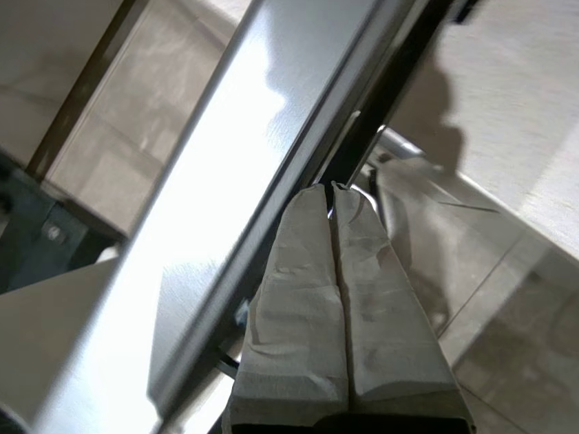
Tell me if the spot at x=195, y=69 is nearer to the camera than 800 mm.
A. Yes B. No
B
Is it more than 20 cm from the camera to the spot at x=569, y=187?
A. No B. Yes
B
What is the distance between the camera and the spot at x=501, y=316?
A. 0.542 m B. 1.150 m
B
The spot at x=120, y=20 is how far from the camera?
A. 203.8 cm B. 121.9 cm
B
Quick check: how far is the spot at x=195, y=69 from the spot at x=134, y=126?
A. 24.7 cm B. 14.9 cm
A
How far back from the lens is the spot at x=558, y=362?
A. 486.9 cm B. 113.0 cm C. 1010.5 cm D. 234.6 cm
B
